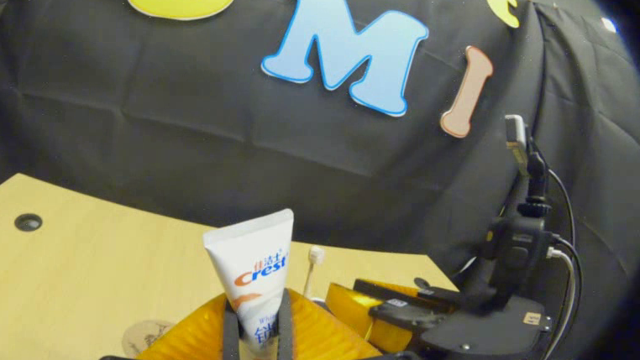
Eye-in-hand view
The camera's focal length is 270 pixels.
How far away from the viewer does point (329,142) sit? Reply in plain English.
Point (329,142) has a depth from the camera of 29.7 in.
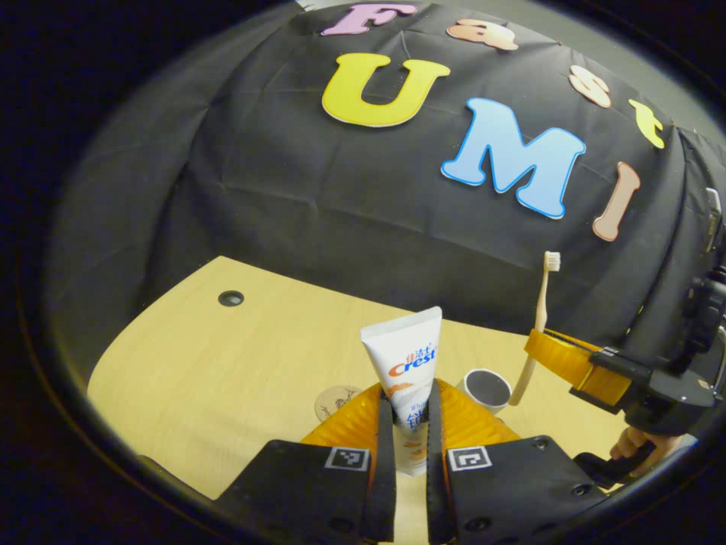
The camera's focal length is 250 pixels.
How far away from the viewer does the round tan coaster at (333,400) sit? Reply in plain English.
The round tan coaster at (333,400) has a depth from the camera of 13.1 in.
